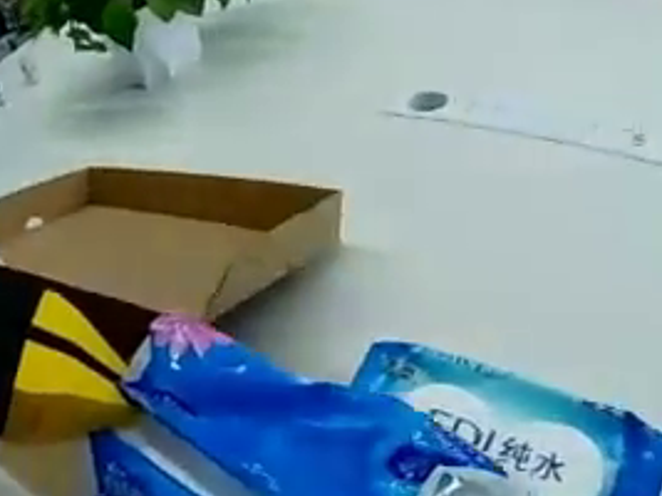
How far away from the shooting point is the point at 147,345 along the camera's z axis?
162mm

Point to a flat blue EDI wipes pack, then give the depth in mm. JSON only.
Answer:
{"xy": [544, 457], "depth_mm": 218}

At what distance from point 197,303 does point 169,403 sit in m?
0.137

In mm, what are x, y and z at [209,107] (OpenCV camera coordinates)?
(-158, -181, 642)

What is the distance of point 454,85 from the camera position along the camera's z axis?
54.3cm

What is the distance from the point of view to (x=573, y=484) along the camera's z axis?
0.204 meters

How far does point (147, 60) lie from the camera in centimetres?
73.2

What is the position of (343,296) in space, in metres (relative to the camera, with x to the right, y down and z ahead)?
(0.009, 0.034, 0.369)

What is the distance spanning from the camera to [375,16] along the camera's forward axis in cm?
74.3

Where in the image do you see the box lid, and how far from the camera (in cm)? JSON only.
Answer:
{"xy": [154, 224], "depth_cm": 44.7}

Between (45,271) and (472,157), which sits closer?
(45,271)

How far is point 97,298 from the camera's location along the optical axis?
1.001 ft

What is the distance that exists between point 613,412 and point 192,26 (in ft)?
2.576

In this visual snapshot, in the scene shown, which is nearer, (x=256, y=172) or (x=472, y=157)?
(x=472, y=157)

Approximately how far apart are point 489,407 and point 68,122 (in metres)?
0.804

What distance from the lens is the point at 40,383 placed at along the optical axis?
0.427ft

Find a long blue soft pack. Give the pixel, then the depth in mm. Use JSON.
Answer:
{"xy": [283, 437], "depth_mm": 139}

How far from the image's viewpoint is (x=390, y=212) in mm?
419

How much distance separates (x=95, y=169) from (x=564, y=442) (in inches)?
19.14

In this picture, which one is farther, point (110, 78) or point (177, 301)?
point (110, 78)
